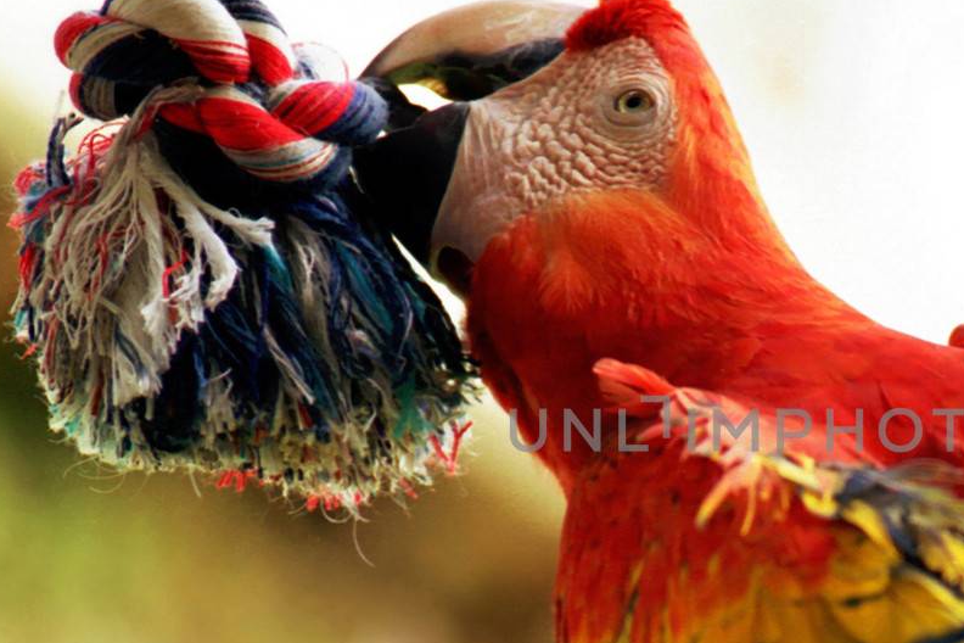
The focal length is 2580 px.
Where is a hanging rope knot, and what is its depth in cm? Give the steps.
Position in the image: (219, 80)
Endpoints: (67, 18), (363, 144)
Apparent size = √((363 - 67)² + (144 - 18)²) = 322 px
Physical size ≈ 9.5 cm
Depth = focal length · physical size / apparent size = 2580 · 9.5 / 322 = 76.1 cm
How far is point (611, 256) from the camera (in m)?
0.789
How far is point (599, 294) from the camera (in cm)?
78.7
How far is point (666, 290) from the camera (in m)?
0.788
